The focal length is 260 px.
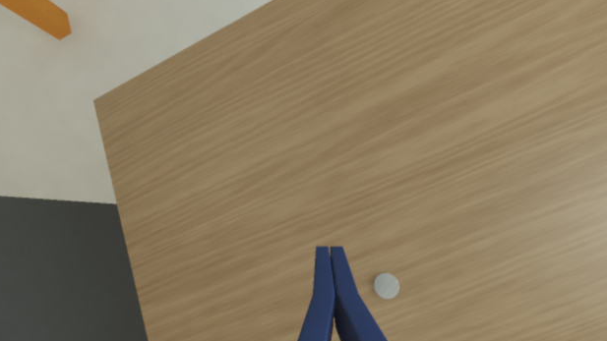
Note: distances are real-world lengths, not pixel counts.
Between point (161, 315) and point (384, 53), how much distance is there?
1.079ft

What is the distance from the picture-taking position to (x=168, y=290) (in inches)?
9.65

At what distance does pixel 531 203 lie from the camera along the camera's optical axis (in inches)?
7.94

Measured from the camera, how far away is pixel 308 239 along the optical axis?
229 mm

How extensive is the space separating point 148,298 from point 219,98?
21.2cm

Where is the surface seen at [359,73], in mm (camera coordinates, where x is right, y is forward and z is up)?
(54, 249, 95)

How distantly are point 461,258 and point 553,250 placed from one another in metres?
0.063

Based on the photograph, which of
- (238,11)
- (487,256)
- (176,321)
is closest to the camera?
(487,256)

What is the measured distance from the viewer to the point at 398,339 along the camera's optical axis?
201 millimetres

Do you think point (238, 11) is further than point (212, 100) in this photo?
Yes

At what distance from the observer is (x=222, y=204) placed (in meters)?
0.251

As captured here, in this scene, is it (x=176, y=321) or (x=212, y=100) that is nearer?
(x=176, y=321)

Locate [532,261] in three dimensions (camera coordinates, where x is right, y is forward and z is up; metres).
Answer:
(0.172, 0.195, -0.069)

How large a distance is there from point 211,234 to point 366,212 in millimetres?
149

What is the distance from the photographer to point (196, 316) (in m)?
0.235

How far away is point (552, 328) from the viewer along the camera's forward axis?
18.5 cm

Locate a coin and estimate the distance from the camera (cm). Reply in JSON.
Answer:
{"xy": [386, 285], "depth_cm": 20.8}

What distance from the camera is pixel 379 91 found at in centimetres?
24.2
